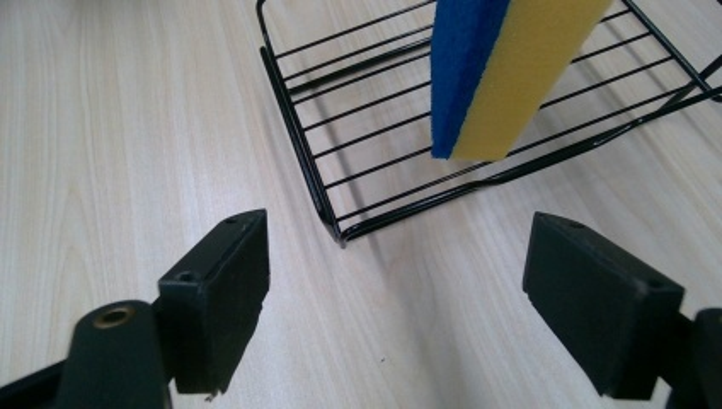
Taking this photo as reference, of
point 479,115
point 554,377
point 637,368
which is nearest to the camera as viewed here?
point 637,368

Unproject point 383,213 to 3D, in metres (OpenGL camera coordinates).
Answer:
(0.013, -0.005, -0.205)

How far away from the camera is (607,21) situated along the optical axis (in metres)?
0.235

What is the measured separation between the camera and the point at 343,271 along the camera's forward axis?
0.197 meters

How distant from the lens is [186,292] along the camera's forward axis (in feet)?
0.208

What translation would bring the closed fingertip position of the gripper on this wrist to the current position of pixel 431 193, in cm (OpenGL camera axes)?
(3.1, 1.3, -9.5)

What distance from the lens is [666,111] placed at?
0.675 feet

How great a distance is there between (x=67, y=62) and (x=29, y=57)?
0.111 feet

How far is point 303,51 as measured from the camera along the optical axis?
0.254m

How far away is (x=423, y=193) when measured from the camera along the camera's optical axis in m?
0.208

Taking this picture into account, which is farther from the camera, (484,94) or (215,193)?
(215,193)

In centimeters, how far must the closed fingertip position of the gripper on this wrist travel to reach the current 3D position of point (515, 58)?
6.4

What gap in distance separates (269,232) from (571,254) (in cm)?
16.2

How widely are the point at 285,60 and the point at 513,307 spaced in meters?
0.209

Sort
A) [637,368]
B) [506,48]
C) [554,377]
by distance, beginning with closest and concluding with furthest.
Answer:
1. [637,368]
2. [506,48]
3. [554,377]

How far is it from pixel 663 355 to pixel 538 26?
86 mm

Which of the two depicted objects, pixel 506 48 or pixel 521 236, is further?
pixel 521 236

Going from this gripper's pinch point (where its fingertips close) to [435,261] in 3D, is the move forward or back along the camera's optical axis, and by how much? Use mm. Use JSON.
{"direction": "forward", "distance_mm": 81}

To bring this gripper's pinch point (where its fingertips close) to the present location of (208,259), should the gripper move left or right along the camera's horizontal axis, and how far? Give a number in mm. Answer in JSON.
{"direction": "left", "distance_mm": 38}

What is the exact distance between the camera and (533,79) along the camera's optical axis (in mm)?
121

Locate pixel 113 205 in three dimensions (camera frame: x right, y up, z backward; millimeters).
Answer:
(-153, -1, -227)

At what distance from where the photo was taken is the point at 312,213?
8.30 inches

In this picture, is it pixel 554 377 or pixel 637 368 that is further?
pixel 554 377

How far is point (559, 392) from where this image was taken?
0.166 meters

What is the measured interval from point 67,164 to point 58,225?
0.141 feet

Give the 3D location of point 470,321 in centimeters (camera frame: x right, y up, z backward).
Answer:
(5.4, -5.8, -18.2)

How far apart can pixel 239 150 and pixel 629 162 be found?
8.85 inches
